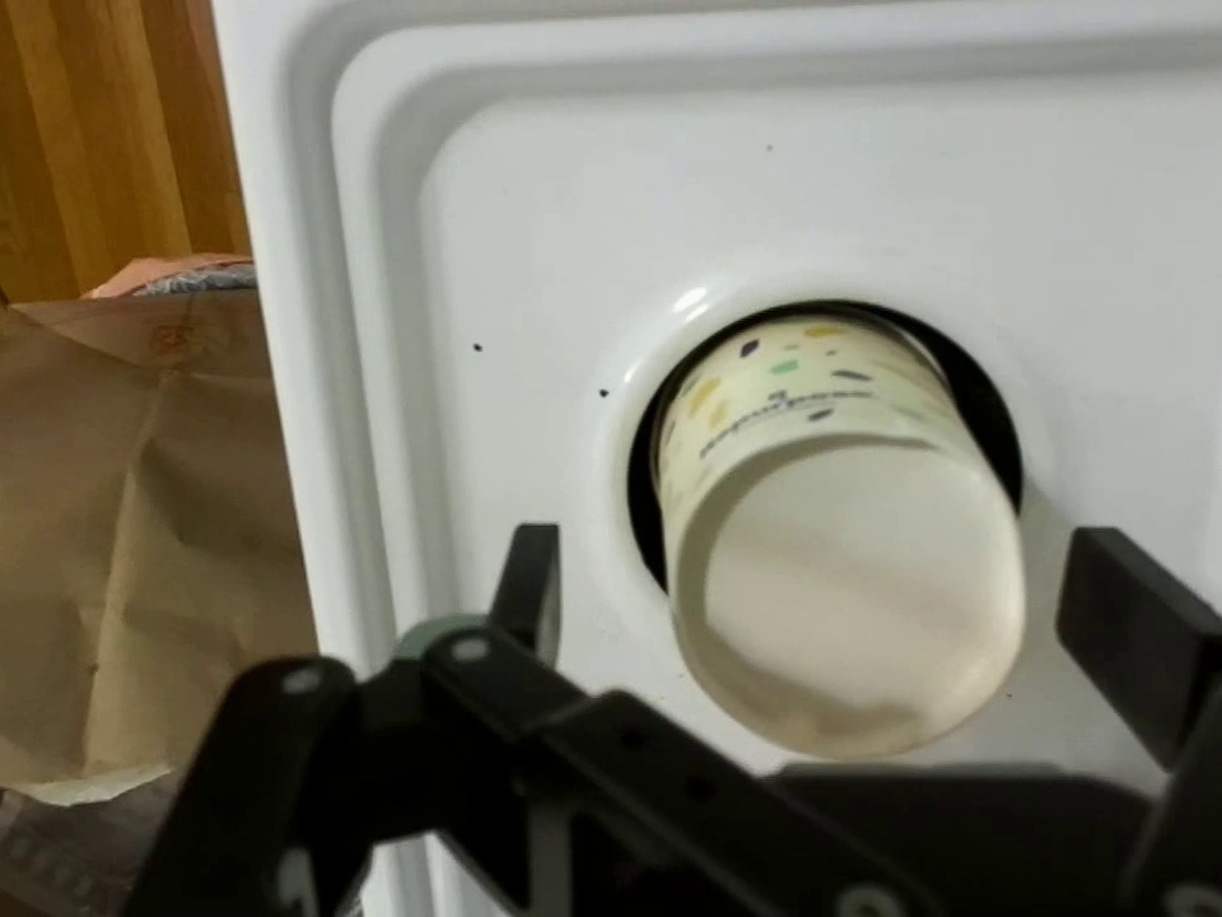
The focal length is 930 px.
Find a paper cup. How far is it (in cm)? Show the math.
Location: (843, 545)
Endpoints: (667, 557), (1013, 513)
Apparent span = √((1013 - 667)² + (557 - 513)²) = 349 px
True span ≈ 5.7 cm
Distance = focal length × true span / apparent span = 930 × 5.7 / 349 = 15.2 cm
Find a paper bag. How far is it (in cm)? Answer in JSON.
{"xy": [73, 587], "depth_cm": 39.8}
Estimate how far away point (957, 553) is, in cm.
15.3
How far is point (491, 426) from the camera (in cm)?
24.8
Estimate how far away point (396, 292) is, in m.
0.230
